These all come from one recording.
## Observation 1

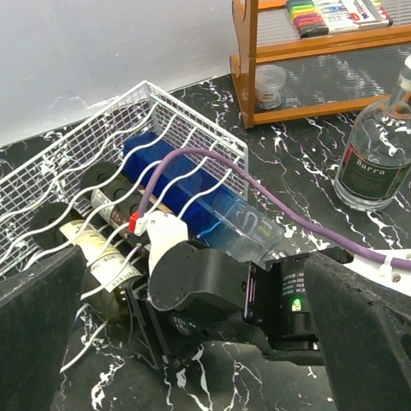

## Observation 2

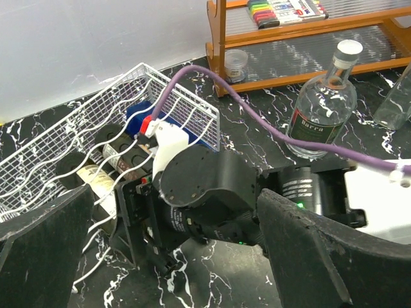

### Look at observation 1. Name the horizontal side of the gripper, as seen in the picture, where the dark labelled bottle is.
right

